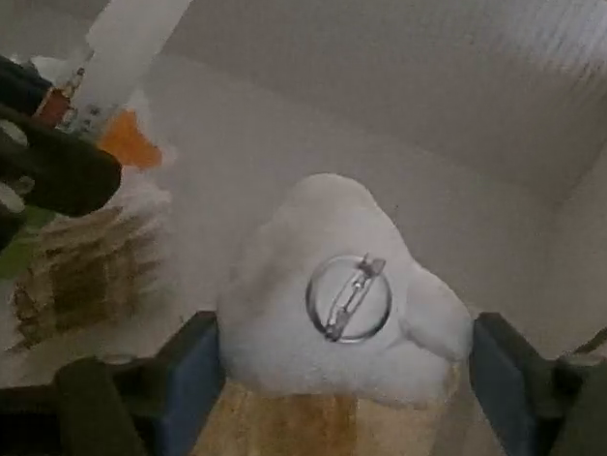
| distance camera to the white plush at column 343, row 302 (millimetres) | 135 |
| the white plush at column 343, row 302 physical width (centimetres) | 4.6 |
